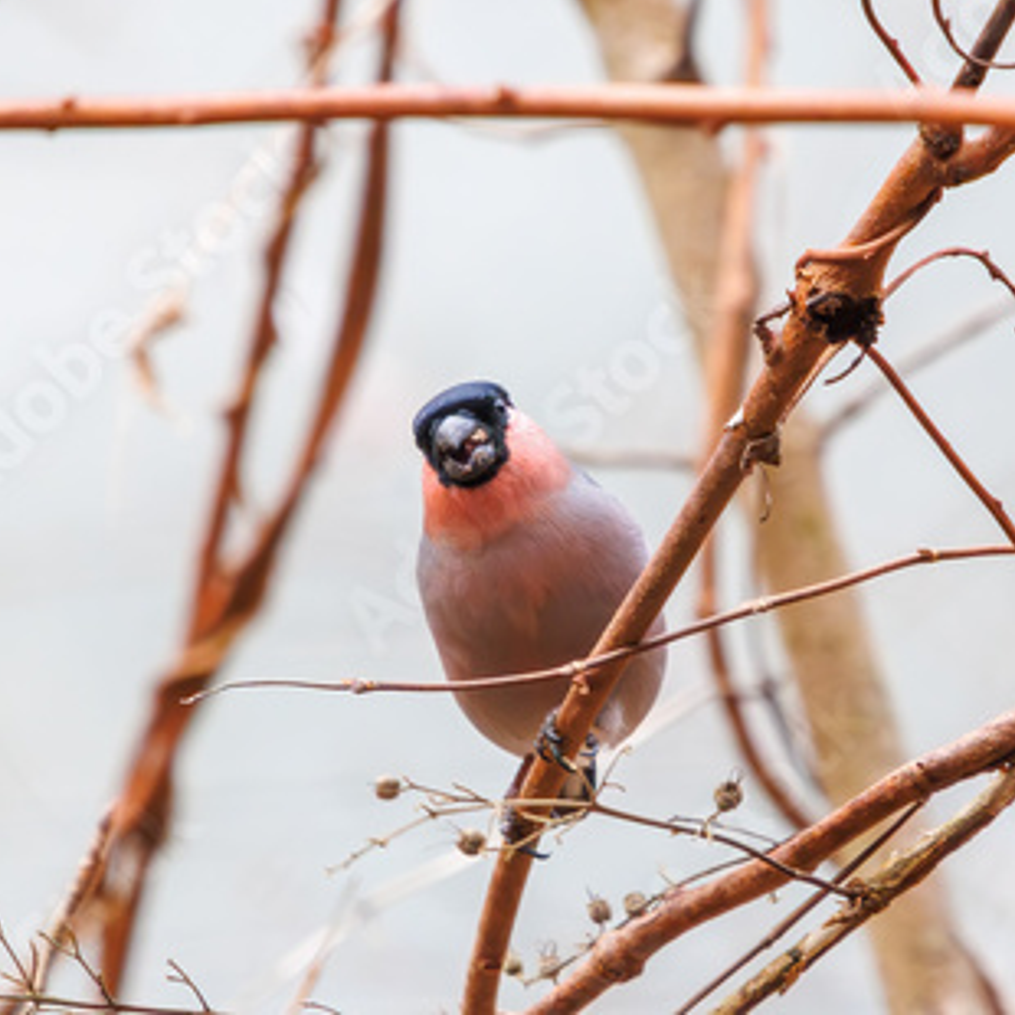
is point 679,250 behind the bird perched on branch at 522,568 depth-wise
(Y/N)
Y.
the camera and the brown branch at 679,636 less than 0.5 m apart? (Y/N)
N.
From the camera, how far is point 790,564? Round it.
It's roughly 116 cm from the lens.
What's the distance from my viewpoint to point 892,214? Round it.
Point 892,214 sits about 60 cm away.
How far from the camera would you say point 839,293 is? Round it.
It's 61 cm away.
